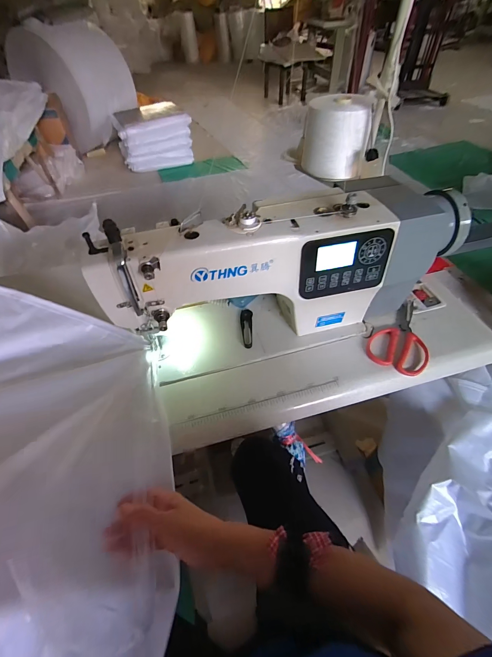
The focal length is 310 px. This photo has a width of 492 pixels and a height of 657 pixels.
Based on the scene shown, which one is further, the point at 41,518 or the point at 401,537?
the point at 401,537

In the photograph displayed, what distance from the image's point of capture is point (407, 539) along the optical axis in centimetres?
59.4

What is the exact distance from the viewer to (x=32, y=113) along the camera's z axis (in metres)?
2.12

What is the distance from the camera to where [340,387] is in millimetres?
538

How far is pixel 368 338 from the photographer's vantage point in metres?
0.60

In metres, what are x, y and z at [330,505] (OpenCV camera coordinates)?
(0.307, 0.642, 1.115)

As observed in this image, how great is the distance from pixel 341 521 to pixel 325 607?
87.3cm

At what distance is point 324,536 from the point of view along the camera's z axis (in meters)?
0.37

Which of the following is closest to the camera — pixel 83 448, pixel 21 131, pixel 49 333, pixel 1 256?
pixel 83 448

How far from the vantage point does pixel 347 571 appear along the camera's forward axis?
340 mm

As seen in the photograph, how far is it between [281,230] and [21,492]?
49.6 cm

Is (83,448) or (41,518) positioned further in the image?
(83,448)

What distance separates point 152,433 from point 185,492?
0.73 m

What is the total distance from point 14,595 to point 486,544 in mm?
733

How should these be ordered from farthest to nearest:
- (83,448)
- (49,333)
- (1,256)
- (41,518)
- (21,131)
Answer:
(21,131) > (1,256) > (49,333) > (83,448) > (41,518)

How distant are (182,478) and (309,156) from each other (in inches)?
44.15

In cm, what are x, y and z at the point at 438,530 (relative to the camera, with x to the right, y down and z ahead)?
(36.9, 38.7, 58.7)

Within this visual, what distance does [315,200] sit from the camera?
0.50m

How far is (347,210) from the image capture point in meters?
0.45

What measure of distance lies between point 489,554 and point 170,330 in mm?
715

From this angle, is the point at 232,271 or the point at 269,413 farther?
the point at 269,413

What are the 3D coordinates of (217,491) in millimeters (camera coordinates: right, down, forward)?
(-94, 546, 1027)

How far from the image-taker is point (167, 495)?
415mm
